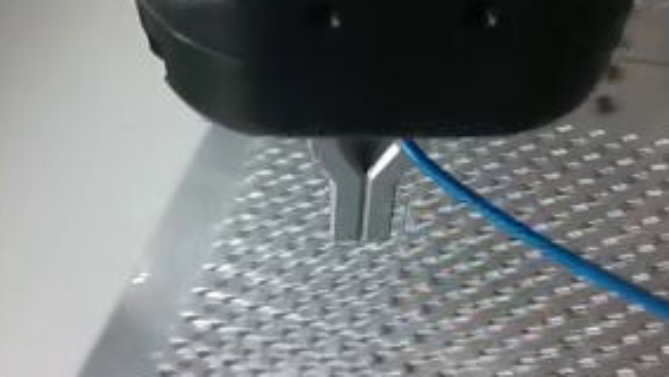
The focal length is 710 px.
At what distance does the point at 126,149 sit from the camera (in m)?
0.58

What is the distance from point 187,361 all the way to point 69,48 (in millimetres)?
360

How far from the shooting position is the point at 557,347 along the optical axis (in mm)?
412

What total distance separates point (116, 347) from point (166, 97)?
0.22 m

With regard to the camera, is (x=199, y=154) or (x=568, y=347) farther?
(x=199, y=154)

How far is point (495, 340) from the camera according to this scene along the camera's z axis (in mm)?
422

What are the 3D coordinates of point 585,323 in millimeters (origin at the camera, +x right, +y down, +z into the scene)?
(143, 78, 416)

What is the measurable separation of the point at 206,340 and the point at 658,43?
0.37 m

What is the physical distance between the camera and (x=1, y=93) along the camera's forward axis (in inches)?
25.79

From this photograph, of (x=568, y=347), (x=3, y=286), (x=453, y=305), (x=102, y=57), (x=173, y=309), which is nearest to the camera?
(x=568, y=347)

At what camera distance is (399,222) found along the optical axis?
48.2 cm

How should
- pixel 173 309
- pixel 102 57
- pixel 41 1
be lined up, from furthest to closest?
1. pixel 41 1
2. pixel 102 57
3. pixel 173 309

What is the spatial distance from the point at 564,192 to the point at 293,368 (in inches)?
8.10

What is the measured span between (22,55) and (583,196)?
1.713 feet

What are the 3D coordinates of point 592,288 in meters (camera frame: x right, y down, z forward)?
(0.151, 0.059, 0.426)

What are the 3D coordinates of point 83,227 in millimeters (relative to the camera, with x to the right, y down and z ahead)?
(-193, 30, 544)

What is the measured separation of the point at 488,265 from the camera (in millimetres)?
449

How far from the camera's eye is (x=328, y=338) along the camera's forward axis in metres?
0.45

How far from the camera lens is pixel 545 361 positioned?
40.9 cm

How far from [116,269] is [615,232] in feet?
1.11

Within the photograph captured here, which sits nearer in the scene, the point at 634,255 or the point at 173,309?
the point at 634,255

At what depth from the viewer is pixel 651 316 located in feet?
1.35
